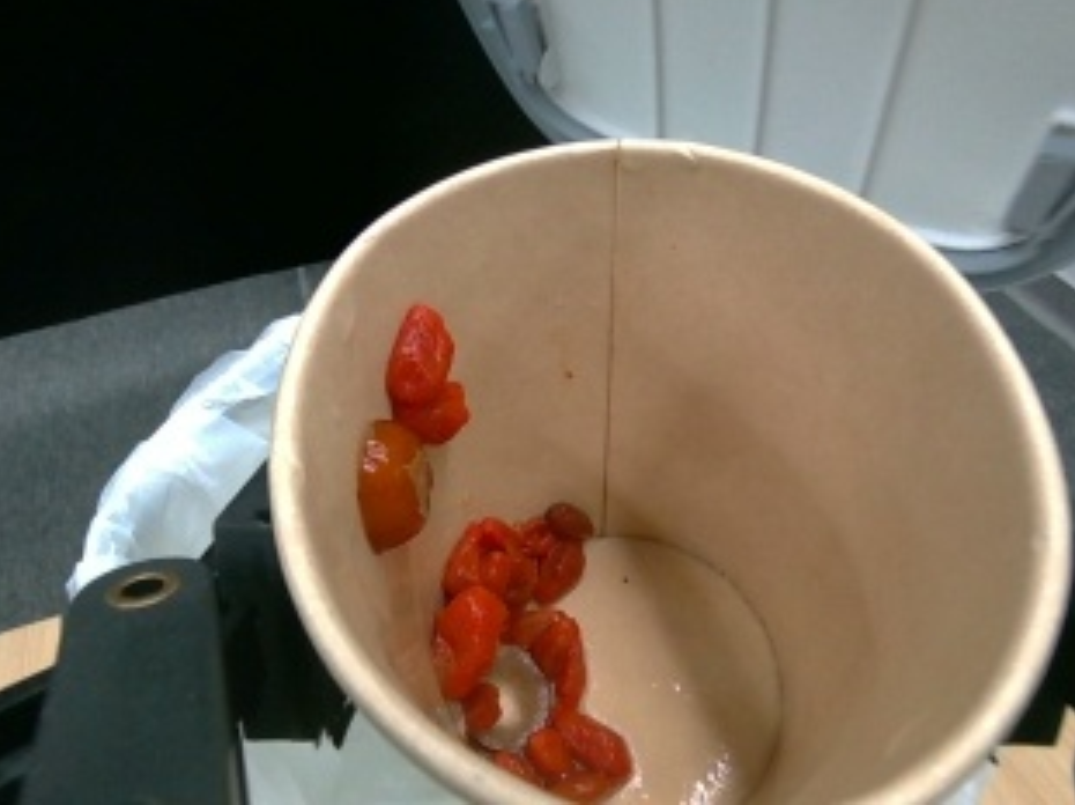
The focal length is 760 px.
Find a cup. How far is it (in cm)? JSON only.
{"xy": [788, 456], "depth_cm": 12.6}
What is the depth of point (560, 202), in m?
0.10
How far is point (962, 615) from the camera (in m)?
0.07
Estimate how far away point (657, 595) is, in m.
0.16
